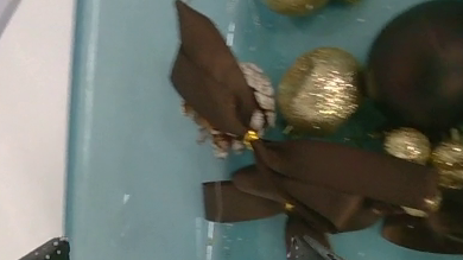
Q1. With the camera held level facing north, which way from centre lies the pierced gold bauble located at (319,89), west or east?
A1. East.

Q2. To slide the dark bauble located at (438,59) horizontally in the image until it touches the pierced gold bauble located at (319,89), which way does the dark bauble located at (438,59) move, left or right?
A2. Left.

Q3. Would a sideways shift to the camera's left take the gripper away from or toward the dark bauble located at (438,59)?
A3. Away from.

